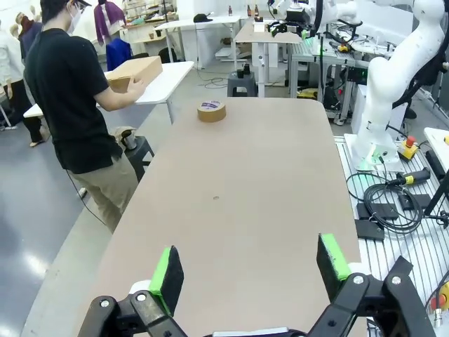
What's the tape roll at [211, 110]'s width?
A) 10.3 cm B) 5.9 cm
A)
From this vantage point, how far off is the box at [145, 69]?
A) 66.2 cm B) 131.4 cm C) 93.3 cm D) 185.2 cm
B)
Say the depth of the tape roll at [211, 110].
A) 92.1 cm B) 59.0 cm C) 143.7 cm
A)
